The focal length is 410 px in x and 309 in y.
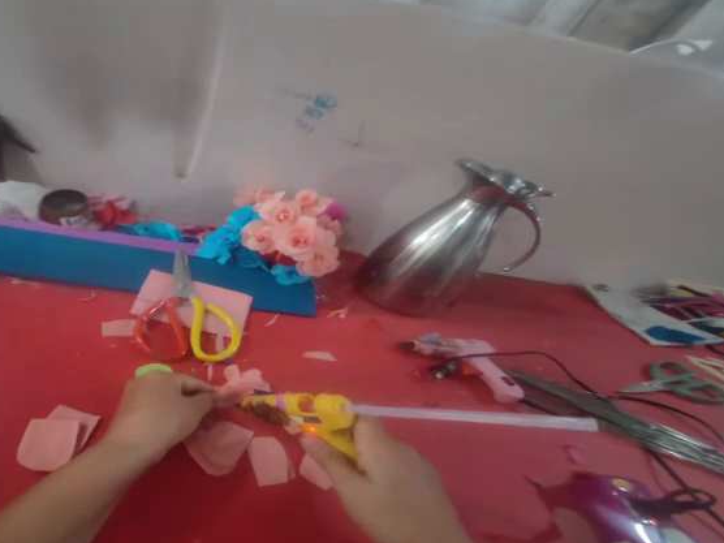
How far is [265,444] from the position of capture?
1.119 feet

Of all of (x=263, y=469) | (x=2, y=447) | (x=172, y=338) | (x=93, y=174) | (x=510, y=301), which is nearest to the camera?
(x=2, y=447)

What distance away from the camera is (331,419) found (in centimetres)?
29.3

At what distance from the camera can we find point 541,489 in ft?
1.465

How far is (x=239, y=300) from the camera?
49.6 centimetres

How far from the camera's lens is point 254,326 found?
0.483 meters

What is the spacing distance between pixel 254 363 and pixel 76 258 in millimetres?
283

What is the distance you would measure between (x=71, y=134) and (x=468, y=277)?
61.3 cm

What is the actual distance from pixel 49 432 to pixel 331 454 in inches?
8.49

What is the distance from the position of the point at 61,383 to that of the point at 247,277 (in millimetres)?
296

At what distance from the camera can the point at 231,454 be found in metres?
0.314

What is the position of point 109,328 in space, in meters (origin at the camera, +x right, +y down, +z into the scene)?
(-0.258, 0.078, 0.374)

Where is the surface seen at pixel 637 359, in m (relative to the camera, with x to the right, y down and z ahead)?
(0.387, 0.182, 0.805)

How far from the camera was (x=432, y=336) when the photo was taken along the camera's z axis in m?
0.585

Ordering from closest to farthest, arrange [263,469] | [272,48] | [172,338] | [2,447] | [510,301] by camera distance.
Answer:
[2,447]
[263,469]
[172,338]
[272,48]
[510,301]

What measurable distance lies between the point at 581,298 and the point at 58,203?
3.109 feet

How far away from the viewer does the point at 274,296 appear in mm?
541

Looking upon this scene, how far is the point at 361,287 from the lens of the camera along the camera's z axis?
25.91 inches

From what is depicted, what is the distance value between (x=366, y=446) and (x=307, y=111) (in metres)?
0.491

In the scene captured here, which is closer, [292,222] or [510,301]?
[292,222]

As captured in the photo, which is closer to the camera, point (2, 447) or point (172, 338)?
point (2, 447)

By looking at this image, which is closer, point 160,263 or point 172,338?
point 172,338

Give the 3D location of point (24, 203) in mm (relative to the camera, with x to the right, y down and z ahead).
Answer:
(-435, -130, 444)
